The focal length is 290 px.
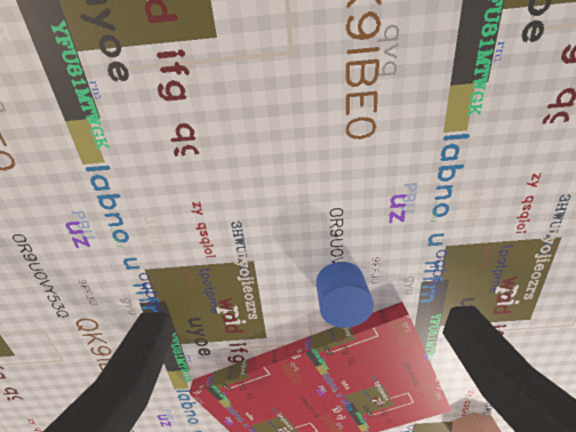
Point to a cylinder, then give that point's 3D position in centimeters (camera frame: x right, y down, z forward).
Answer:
(343, 295), at (3.5, 5.1, 18.6)

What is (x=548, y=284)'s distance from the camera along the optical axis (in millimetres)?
218

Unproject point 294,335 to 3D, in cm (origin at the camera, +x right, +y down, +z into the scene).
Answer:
(0.5, 9.8, 23.9)

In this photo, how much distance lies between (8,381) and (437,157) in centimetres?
39.3

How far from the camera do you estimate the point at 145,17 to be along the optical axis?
0.14 m

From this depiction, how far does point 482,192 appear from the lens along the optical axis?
0.608ft

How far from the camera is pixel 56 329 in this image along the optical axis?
0.766 feet

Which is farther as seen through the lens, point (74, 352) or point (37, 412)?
point (37, 412)

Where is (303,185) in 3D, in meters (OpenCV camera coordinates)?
(0.010, -0.019, 0.182)

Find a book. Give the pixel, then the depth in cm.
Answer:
(329, 383), 24.7 cm

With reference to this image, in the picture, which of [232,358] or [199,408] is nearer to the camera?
[232,358]

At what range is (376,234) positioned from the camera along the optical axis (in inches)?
7.79

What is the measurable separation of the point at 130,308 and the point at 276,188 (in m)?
0.15

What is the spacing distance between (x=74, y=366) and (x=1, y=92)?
22.1 cm

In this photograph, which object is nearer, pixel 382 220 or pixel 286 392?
pixel 382 220

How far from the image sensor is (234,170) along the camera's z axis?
0.18 m

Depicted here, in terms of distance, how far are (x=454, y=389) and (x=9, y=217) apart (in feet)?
1.25

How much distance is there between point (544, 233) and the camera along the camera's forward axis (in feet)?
0.65

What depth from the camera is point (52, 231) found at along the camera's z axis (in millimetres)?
194
